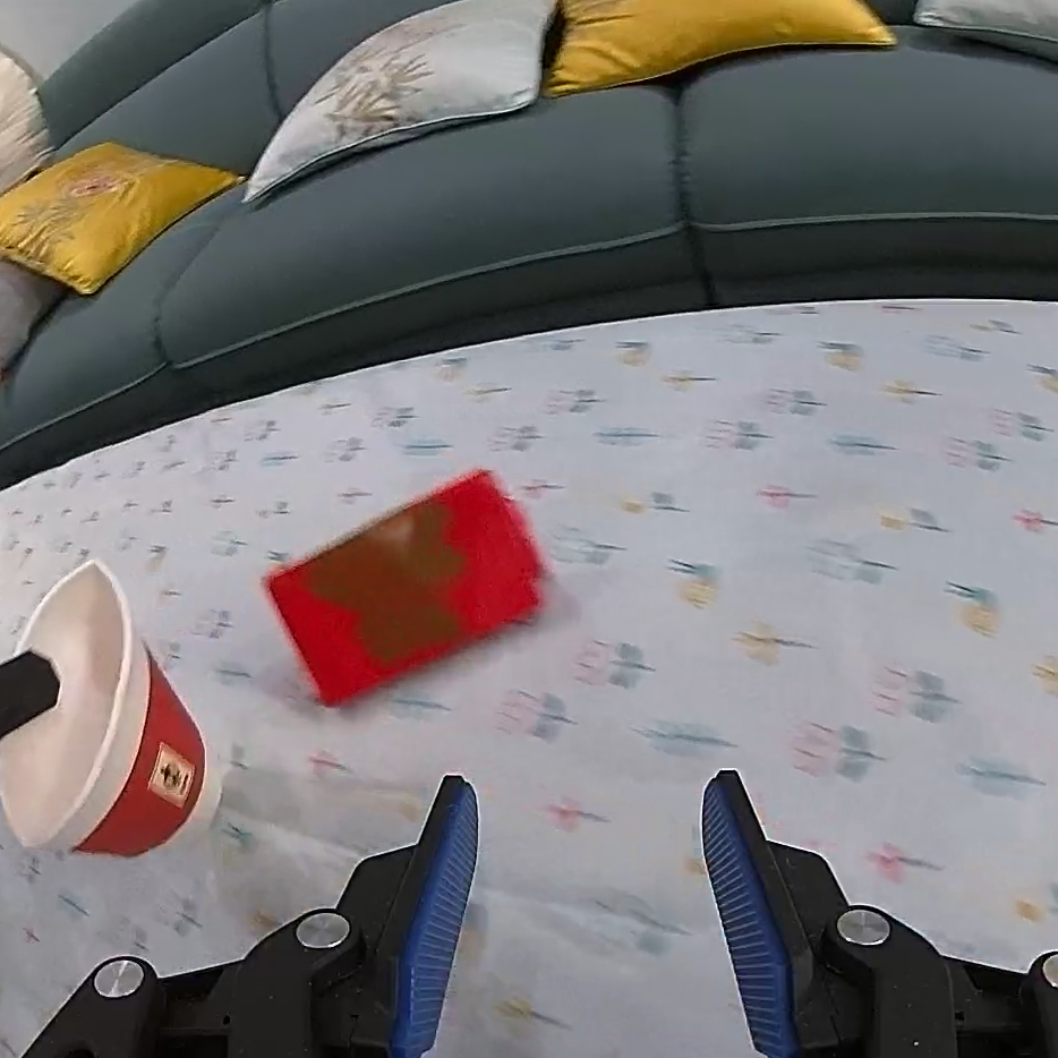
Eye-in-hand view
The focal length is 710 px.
Jaw opening for the red packet seen at (448, 570) in cm? Just the number.

5

